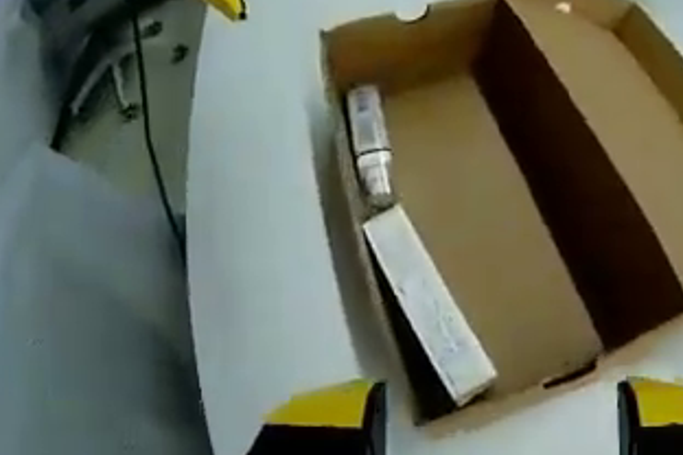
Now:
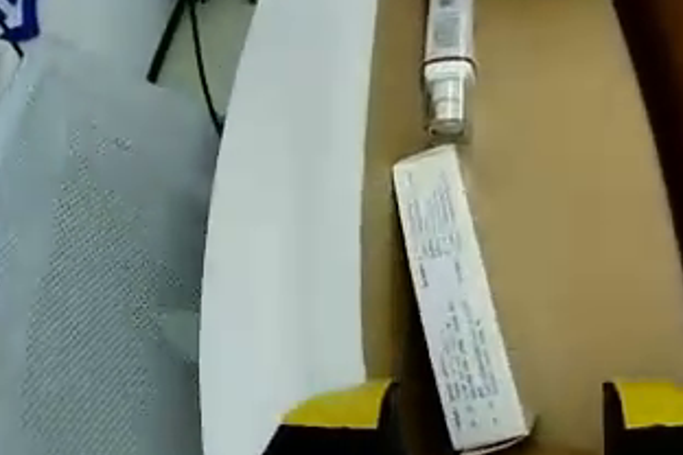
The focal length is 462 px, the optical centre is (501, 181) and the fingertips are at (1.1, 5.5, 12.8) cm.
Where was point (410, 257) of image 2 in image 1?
[389, 280]
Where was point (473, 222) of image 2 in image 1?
[426, 250]
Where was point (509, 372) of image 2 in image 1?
[474, 337]
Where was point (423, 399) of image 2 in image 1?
[415, 377]
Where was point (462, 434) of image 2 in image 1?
[456, 386]
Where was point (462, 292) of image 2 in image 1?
[431, 295]
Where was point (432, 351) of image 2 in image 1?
[419, 334]
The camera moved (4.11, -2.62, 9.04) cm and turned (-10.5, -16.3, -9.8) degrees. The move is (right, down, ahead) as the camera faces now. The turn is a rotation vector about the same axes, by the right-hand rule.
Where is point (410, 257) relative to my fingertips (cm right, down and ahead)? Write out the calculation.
Match in image 1: (389, 280)
Lens distortion: small
Corrected for the turn = (389, 280) rotated by (10.5, 16.3, 9.8) degrees = (516, 184)
Parallax in x = 516 - 410 = 106 px
Pixels from centre = 516 - 501 = 15 px
Depth = (focal length × move right - pixels from centre × move ahead) / parallax = (462 × 4.11 - 15 × 9.04) / 106 = (1898.82 - 135.6) / 106 = 1763.22 / 106 = 16.6 cm
Right of the camera = (x - centre x) × depth / focal length = (410 - 501) × 16.6 / 462 = -3.3 cm
Down from the camera = (y - centre y) × depth / focal length = (257 - 181) × 16.6 / 462 = 2.7 cm
Offset = (right, down, depth) - fingertips = (-3.3, 2.7, 16.6) - (1.1, 5.5, 12.8) = (-4.4, -2.8, 3.8) cm
If I closed now, would that point be between the fingertips? no
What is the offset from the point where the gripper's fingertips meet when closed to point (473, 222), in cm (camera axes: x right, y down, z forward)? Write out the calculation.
Match in image 1: (426, 250)
Lens distortion: small
Corrected for the turn = (426, 250) rotated by (10.5, 16.3, 9.8) degrees = (555, 162)
Parallax in x = 555 - 473 = 82 px
Pixels from centre = 555 - 501 = 54 px
Depth = (focal length × move right - pixels from centre × move ahead) / parallax = (462 × 4.11 - 54 × 9.04) / 82 = (1898.82 - 488.16) / 82 = 1410.66 / 82 = 17.2 cm
Right of the camera = (x - centre x) × depth / focal length = (473 - 501) × 17.2 / 462 = -1.0 cm
Down from the camera = (y - centre y) × depth / focal length = (222 - 181) × 17.2 / 462 = 1.5 cm
Offset = (right, down, depth) - fingertips = (-1.0, 1.5, 17.2) - (1.1, 5.5, 12.8) = (-2.1, -4.0, 4.4) cm
If I closed now, would that point be between the fingertips? no
